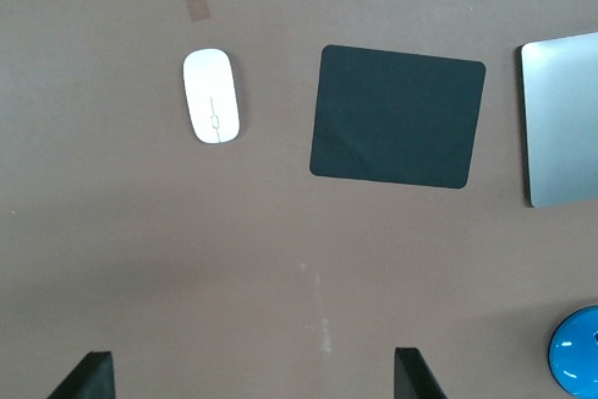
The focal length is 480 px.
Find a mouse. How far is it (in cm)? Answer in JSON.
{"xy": [210, 91], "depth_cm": 58.0}
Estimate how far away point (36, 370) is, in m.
0.643
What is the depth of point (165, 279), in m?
0.626
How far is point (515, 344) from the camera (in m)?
0.667
